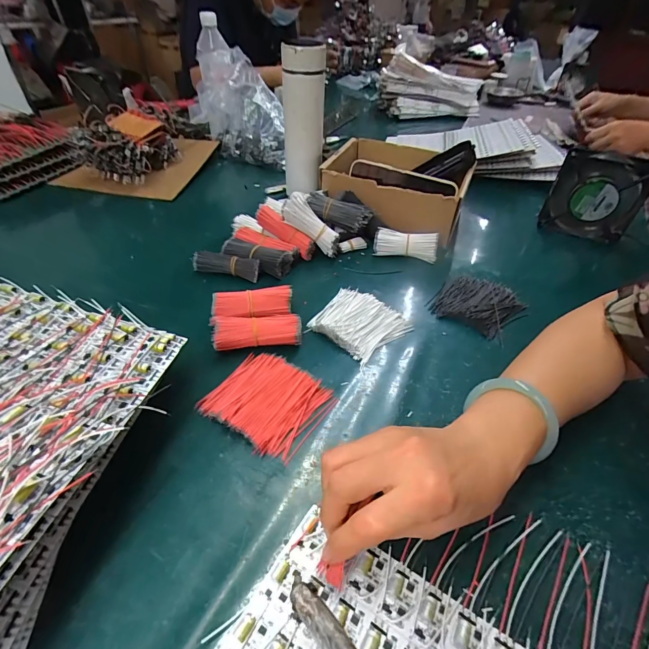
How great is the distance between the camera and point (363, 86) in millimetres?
1483

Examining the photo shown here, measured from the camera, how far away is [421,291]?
477mm

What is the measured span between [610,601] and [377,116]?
3.979ft

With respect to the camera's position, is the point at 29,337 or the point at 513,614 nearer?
the point at 513,614

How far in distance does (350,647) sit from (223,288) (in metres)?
0.397

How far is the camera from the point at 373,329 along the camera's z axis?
0.415 meters

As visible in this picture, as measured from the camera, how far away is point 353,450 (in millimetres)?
237

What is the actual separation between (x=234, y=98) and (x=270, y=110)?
0.266ft

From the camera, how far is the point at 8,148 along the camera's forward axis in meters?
0.645

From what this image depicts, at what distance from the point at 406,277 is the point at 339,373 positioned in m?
0.197

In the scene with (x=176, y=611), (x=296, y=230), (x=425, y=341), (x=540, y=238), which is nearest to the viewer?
(x=176, y=611)

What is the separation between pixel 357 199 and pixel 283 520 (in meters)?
0.438

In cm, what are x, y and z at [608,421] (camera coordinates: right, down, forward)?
(26.3, 8.9, 33.6)

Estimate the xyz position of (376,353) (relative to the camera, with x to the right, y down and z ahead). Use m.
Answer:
(0.057, 0.031, 0.397)

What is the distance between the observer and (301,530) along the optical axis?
0.852 ft

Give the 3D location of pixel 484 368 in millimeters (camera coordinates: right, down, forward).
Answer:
(168, 46, 382)

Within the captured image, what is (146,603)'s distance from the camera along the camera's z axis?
0.228 meters

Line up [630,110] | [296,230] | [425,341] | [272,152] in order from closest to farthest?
[425,341]
[296,230]
[272,152]
[630,110]

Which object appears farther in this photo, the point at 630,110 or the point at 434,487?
the point at 630,110

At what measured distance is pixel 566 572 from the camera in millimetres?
250

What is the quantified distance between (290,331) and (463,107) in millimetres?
1093

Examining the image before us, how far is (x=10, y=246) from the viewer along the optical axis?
0.499 meters

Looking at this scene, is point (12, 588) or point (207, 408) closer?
point (12, 588)
